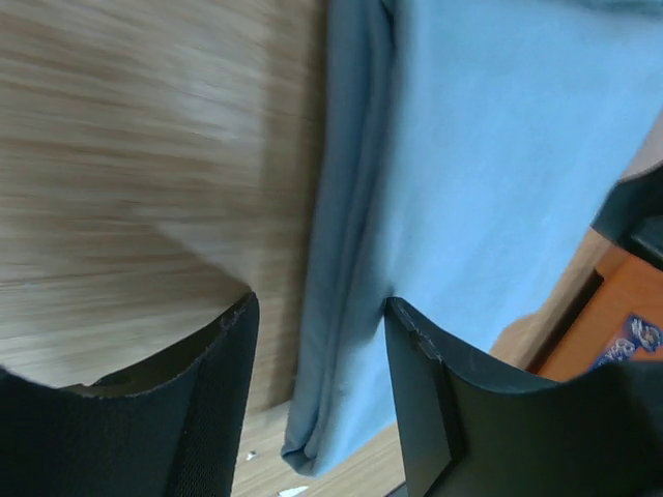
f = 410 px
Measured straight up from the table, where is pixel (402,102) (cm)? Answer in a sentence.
It's 2 cm up.
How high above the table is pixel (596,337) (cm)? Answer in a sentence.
Its height is 5 cm.
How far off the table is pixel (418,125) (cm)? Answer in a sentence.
Its height is 2 cm.
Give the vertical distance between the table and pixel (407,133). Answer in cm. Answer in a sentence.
Its height is 2 cm.
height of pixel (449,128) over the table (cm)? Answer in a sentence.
It's 2 cm up.
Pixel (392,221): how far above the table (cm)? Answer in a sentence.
Its height is 2 cm.
